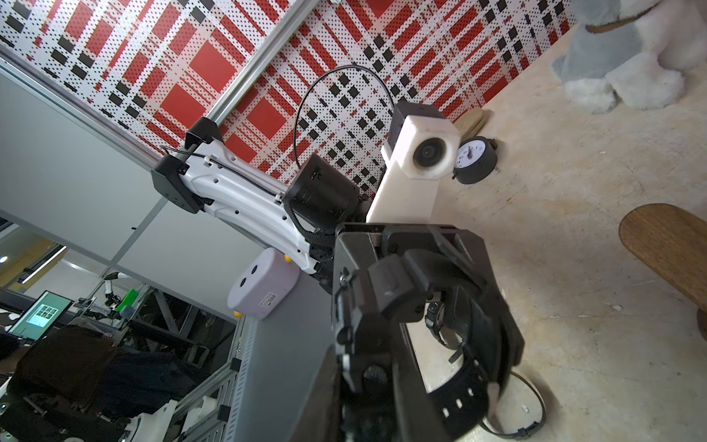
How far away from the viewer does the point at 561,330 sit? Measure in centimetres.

30.2 centimetres

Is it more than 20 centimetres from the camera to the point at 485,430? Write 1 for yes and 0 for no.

1

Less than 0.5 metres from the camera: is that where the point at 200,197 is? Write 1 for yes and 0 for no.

1

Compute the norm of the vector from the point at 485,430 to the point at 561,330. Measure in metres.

0.139 metres

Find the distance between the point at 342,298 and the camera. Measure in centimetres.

9.4 centimetres

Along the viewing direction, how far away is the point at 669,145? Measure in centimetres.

32.0 centimetres

